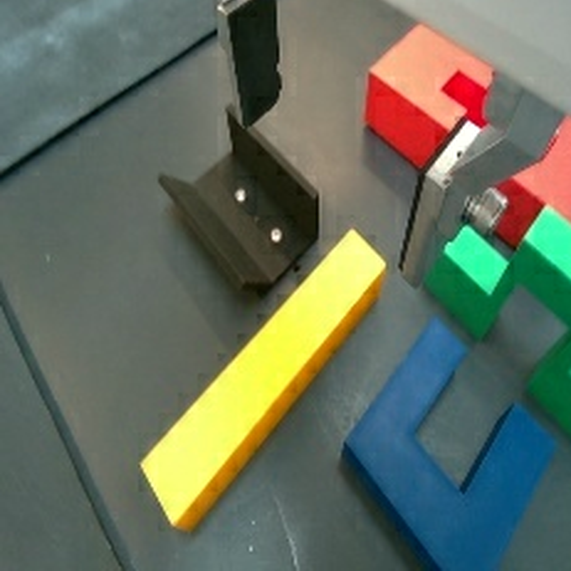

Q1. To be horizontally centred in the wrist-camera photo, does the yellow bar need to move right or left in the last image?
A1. right

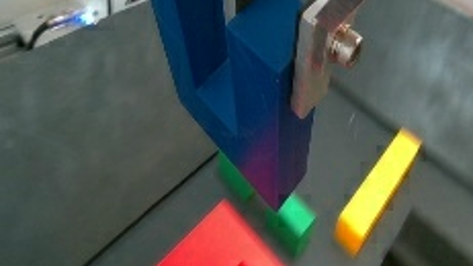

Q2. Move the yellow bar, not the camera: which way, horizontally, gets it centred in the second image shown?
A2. left

